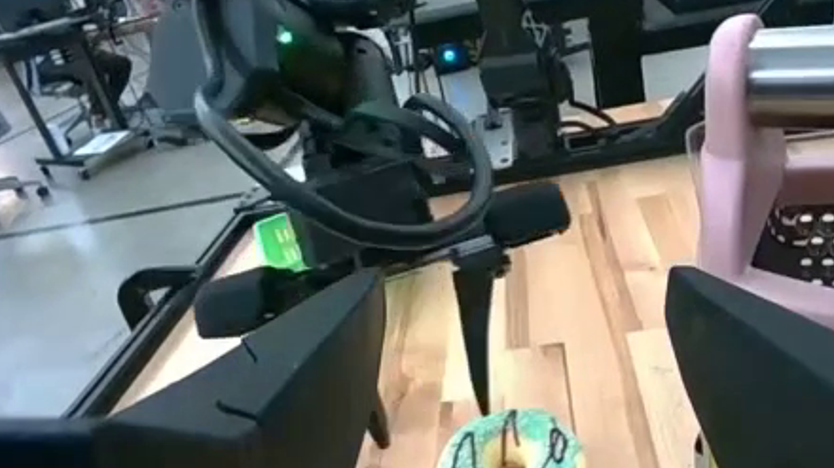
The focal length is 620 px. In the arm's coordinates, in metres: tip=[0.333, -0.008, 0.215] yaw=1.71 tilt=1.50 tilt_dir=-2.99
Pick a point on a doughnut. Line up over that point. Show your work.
Doughnut: pixel (512, 463)
Spot straight below the gripper: below the image
Gap right in the image ~ -0.036 m
Gap up in the image ~ 0.153 m
Image right, in the arm's axes = (cos(yaw), sin(yaw)) = (cos(1.71), sin(1.71)) = (-0.139, 0.990)
Image up, in the arm's axes = (-sin(yaw), cos(yaw)) = (-0.990, -0.139)
Move = gap right * image right + gap up * image up = -0.036 * (-0.139, 0.990) + 0.153 * (-0.990, -0.139) = (-0.146, -0.057) m
Target = tip + move = (0.333, -0.008) + (-0.146, -0.057) = (0.187, -0.065) m
Distance to move = sqrt((-0.146)**2 + (-0.057)**2) = 0.157 m
Already lined up (within 0.02 m)? 0.157 >= 0.02, so no
